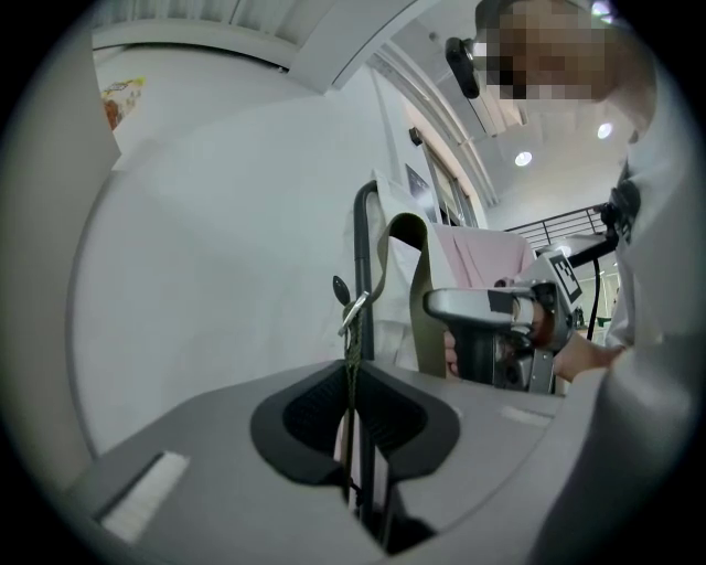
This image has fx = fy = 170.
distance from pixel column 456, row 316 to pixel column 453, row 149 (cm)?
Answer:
437.1 centimeters.
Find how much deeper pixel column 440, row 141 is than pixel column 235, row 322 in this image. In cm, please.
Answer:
215.1 centimeters.
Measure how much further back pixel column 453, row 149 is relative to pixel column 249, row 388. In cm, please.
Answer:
262.1 centimeters.
